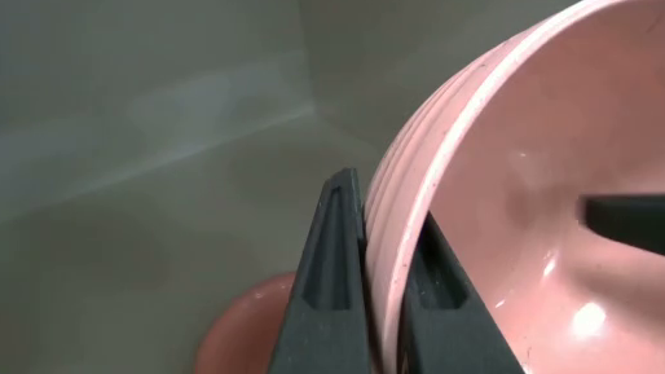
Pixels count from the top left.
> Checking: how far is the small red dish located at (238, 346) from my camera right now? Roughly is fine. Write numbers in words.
three hundred twenty-nine millimetres
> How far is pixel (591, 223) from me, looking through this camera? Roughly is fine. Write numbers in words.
one hundred fifty-five millimetres
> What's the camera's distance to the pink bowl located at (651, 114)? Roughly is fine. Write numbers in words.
one hundred thirty-eight millimetres
